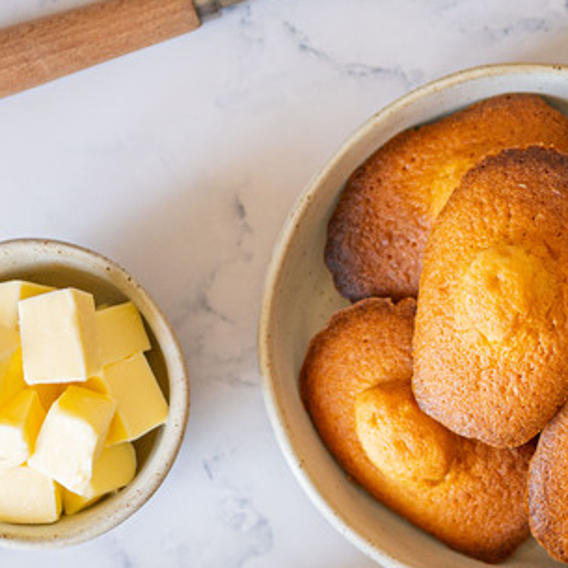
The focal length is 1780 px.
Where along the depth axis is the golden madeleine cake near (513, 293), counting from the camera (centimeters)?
It's roughly 43.8 centimeters from the lens.

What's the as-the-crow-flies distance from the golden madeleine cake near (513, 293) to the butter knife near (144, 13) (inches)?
About 5.5 inches, straight-line.

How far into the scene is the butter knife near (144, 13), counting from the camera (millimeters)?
Close to 490 millimeters.

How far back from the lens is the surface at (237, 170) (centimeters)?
Approximately 50.2 centimeters.

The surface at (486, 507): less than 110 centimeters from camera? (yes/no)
yes

